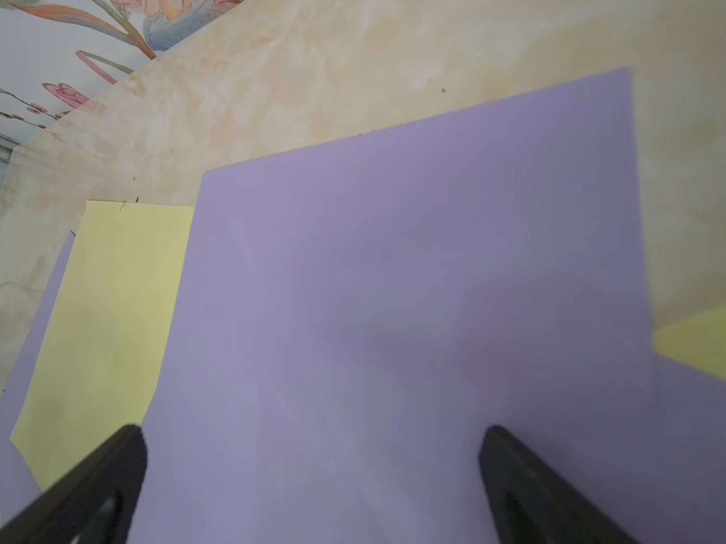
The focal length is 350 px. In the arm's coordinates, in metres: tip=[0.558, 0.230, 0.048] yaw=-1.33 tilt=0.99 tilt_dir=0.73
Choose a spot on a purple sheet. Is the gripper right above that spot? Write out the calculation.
Purple sheet: pixel (17, 489)
Going straight down, the gripper lands at: (364, 443)
Offset right in the picture ≈ -0.296 m
Offset up in the picture ≈ -0.050 m
Picture right, in the arm's axes = (cos(yaw), sin(yaw)) = (cos(-1.33), sin(-1.33)) = (0.238, -0.971)
Picture up, in the arm's axes = (-sin(yaw), cos(yaw)) = (0.971, 0.238)
Move = offset right × picture right + offset up × picture up = -0.296 × (0.238, -0.971) + (-0.050) × (0.971, 0.238) = (-0.119, 0.276) m
Target = tip + move = (0.558, 0.230) + (-0.119, 0.276) = (0.439, 0.506) m
Distance to move = √((-0.119)² + 0.276²) = 0.301 m
Lined up (within 0.02 m)? 0.301 ≥ 0.02, so no
